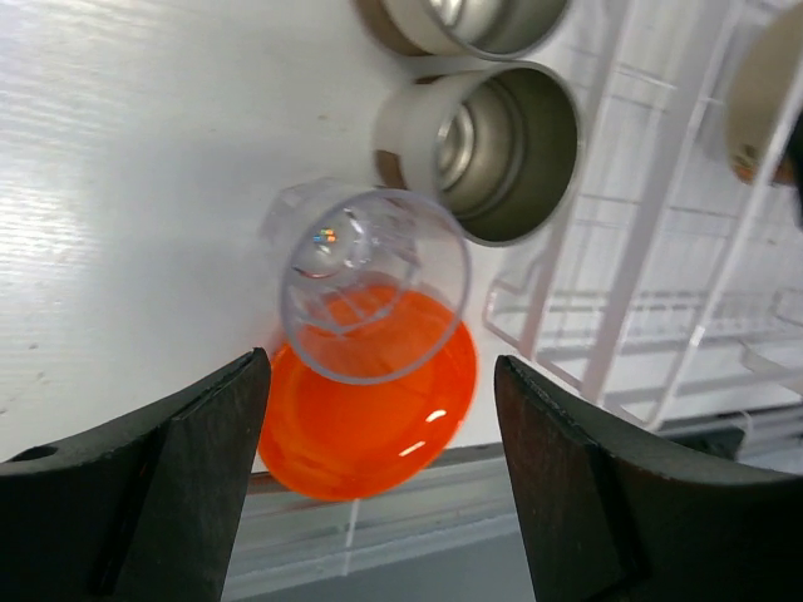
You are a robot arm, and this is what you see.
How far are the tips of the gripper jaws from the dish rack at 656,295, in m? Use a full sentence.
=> Right now, the dish rack at 656,295 is 0.360 m from the gripper tips.
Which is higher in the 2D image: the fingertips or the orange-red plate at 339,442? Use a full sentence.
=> In the 2D image, the fingertips appear higher than the orange-red plate at 339,442.
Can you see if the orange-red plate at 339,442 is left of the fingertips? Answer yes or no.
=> Yes
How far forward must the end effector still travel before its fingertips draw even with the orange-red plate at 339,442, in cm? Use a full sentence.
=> To be level with the orange-red plate at 339,442, the gripper must still advance 5.4 cm.
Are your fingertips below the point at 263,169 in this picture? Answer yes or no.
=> Yes.
